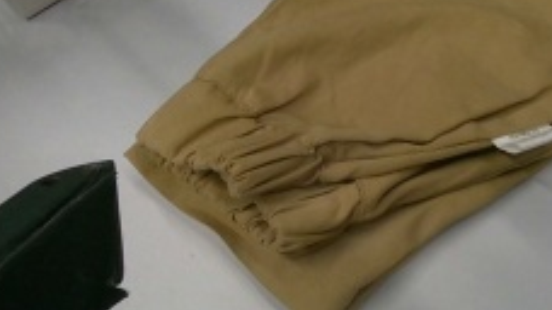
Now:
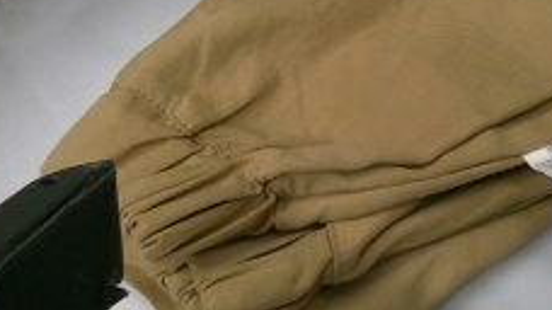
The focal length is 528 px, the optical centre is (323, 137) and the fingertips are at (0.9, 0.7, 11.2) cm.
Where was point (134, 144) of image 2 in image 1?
[215, 118]
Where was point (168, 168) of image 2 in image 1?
[243, 135]
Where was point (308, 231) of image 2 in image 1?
[341, 184]
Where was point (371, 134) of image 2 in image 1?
[386, 122]
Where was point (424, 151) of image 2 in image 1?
[426, 133]
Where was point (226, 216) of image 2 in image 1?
[288, 168]
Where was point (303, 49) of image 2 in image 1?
[339, 61]
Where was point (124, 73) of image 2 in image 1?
[206, 69]
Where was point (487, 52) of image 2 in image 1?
[471, 71]
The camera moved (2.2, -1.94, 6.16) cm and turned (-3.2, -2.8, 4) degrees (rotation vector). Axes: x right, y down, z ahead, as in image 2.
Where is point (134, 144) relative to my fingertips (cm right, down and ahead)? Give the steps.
In image 1: (215, 118)
Lens distortion: small
Without the rotation = (215, 118) rotated by (3.2, 2.8, -4) degrees = (239, 95)
Shift in x = 239 − 134 = 105 px
Pixels from centre = 239 − 323 = -84 px
Depth = (focal length × move right − pixels from centre × move ahead) ÷ shift = (528 × 2.2 − (-84) × 6.16) ÷ 105 = (1161.6 − (-517.44)) ÷ 105 = 1679.04 ÷ 105 = 16.0 cm
Right of the camera = (x − centre x) × depth ÷ focal length = (134 − 323) × 16.0 ÷ 528 = -5.7 cm
Down from the camera = (y − centre y) × depth ÷ focal length = (144 − 137) × 16.0 ÷ 528 = 0.2 cm
Offset = (right, down, depth) − fingertips = (-5.7, 0.2, 16.0) − (0.9, 0.7, 11.2) = (-6.6, -0.5, 4.8) cm
Is that point where the fingertips would close? no
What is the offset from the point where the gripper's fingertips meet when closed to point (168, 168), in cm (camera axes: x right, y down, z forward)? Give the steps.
In image 1: (243, 135)
Lens distortion: small
Without the rotation = (243, 135) rotated by (3.2, 2.8, -4) degrees = (268, 110)
Shift in x = 268 − 168 = 100 px
Pixels from centre = 268 − 323 = -55 px
Depth = (focal length × move right − pixels from centre × move ahead) ÷ shift = (528 × 2.2 − (-55) × 6.16) ÷ 100 = (1161.6 − (-338.8)) ÷ 100 = 1500.4 ÷ 100 = 15.0 cm
Right of the camera = (x − centre x) × depth ÷ focal length = (168 − 323) × 15.0 ÷ 528 = -4.4 cm
Down from the camera = (y − centre y) × depth ÷ focal length = (168 − 137) × 15.0 ÷ 528 = 0.9 cm
Offset = (right, down, depth) − fingertips = (-4.4, 0.9, 15.0) − (0.9, 0.7, 11.2) = (-5.3, 0.2, 3.8) cm
Is that point where the fingertips would close? no
